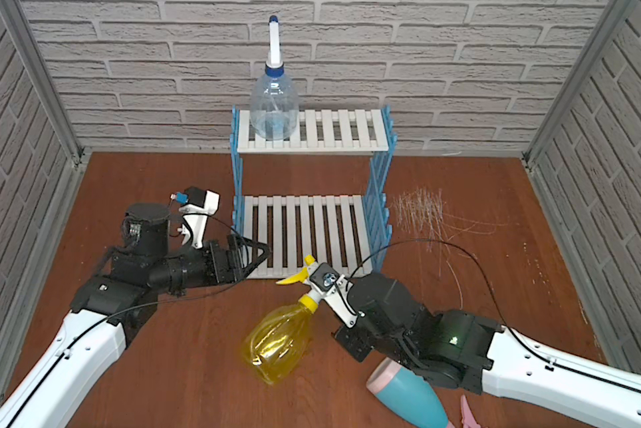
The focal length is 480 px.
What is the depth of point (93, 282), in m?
0.578
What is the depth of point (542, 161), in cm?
124.1
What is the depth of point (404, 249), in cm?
105.3
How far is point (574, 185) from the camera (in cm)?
111.2
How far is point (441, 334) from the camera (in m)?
0.554
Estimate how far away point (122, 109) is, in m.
1.172
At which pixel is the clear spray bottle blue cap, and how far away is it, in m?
(274, 105), 0.888 m
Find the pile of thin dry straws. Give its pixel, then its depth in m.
(424, 208), 1.123 m
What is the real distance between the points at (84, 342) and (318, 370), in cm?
49.1
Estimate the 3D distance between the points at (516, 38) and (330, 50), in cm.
39.4
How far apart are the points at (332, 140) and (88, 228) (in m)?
0.589
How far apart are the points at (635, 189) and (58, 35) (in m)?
1.194
